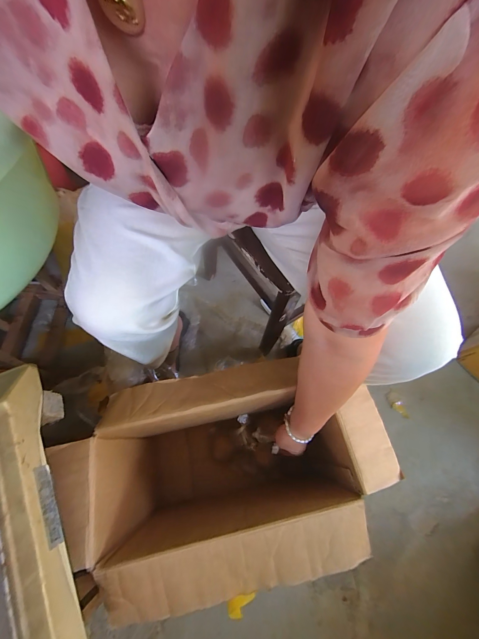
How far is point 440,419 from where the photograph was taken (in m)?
0.729

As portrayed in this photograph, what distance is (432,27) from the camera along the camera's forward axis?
94mm

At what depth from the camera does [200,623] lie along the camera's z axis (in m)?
0.512

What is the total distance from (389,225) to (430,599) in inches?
32.25

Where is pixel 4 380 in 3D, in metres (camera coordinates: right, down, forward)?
(-0.310, 0.081, 0.340)

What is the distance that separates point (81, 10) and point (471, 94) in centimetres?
17.7

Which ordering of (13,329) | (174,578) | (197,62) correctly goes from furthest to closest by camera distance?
(13,329) → (174,578) → (197,62)

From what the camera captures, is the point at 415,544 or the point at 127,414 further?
the point at 415,544

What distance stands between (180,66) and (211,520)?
0.527 m

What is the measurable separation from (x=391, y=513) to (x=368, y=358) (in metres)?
0.602

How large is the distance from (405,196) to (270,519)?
1.356ft

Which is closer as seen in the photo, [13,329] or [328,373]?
[328,373]

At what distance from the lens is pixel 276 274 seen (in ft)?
1.356

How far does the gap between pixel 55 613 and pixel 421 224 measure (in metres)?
0.423

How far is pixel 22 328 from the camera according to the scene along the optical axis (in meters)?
0.779

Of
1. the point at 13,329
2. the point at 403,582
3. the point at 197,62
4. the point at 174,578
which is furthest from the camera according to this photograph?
the point at 13,329

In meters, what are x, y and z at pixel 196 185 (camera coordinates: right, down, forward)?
(-0.034, -0.104, 0.200)

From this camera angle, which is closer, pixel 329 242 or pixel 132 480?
pixel 329 242

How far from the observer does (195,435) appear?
682 mm

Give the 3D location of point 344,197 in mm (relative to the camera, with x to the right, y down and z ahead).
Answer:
(63, -73, 154)

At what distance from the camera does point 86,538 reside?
0.338 m

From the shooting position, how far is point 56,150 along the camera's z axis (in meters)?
0.192

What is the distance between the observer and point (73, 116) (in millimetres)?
174
